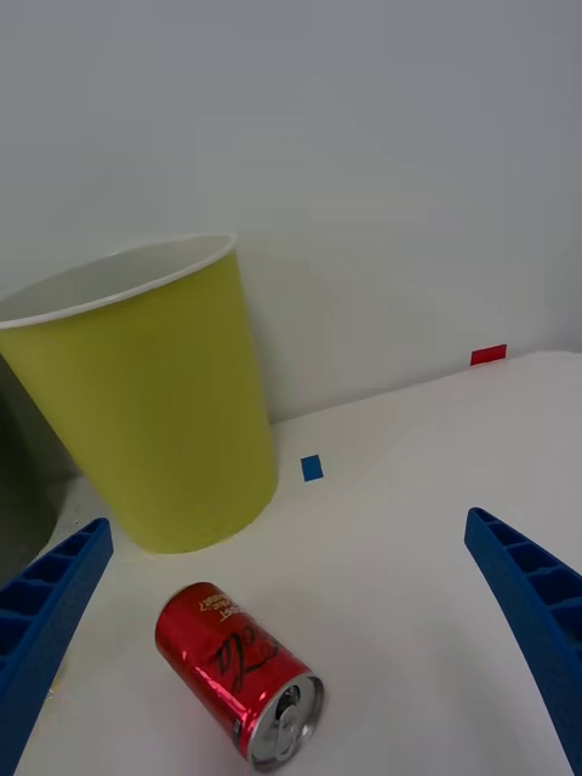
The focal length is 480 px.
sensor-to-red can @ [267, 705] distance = 23.1 cm
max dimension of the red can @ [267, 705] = 11.1 cm
